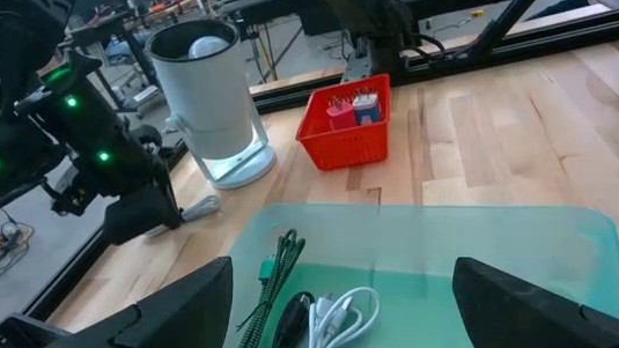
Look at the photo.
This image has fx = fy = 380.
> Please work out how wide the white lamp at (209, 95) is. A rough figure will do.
roughly 0.10m
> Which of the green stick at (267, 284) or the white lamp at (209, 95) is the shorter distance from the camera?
the green stick
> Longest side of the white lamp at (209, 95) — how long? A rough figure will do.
roughly 0.21m
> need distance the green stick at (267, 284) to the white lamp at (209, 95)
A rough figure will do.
roughly 0.24m
